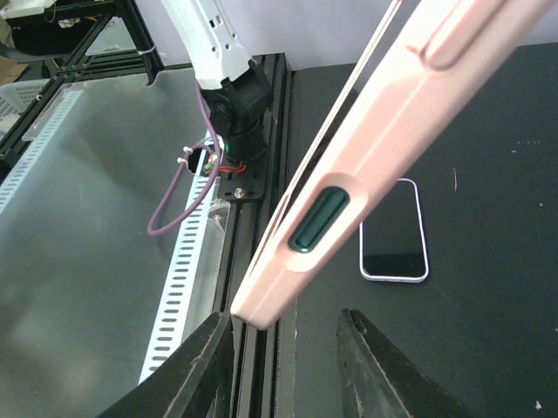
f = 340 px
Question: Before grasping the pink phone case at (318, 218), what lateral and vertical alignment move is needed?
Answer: right: 0.6 cm / up: 4.2 cm

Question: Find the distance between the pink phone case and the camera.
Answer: 6.4 cm

